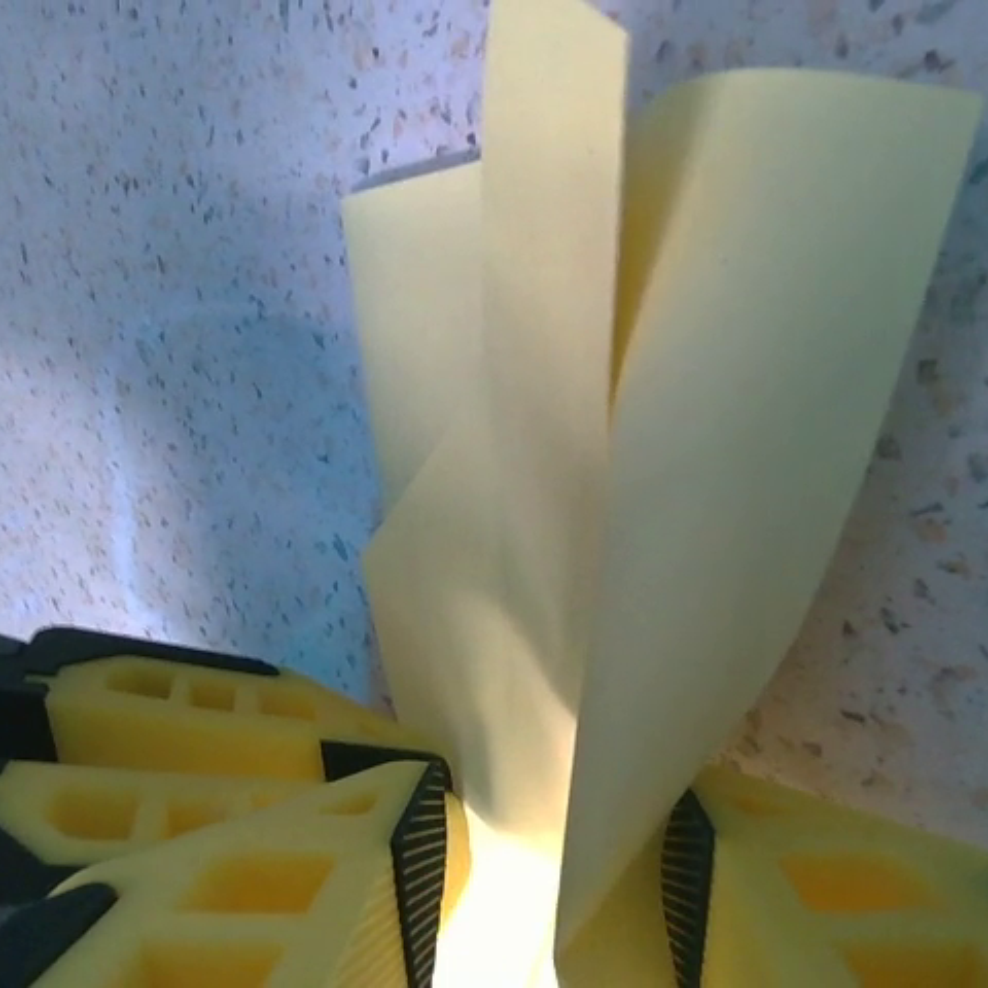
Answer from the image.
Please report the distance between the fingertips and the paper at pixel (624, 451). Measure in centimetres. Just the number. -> 4.1
